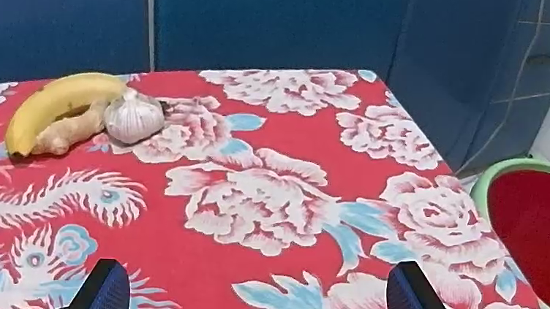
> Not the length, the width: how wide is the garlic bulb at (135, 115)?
My estimate is 5.1 cm.
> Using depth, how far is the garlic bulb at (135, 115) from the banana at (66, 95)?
8.6 cm
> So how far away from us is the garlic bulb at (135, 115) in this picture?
It's roughly 37.9 cm from the lens.
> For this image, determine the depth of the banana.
Somewhere near 40.4 cm.
